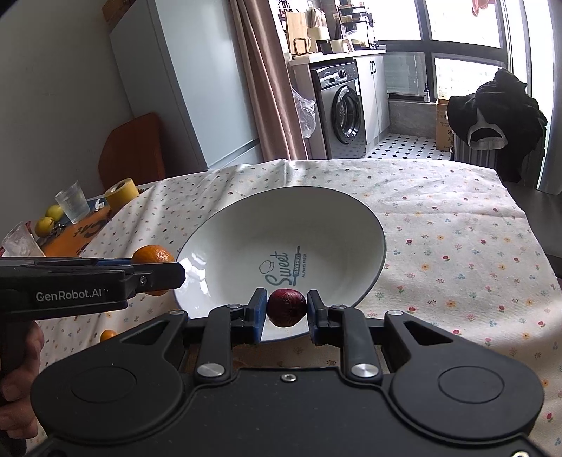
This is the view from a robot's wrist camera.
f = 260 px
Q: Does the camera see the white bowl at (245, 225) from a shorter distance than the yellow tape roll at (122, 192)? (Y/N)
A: Y.
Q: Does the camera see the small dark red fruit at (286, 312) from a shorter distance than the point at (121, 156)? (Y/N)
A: Y.
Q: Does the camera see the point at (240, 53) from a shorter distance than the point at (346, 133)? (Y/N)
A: Y.
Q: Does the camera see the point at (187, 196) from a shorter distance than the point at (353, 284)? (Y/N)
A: N.
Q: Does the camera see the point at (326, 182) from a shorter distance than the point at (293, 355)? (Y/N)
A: N.
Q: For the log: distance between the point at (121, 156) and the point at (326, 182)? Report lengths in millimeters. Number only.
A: 1100
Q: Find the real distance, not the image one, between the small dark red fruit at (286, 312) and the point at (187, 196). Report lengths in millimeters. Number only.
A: 411
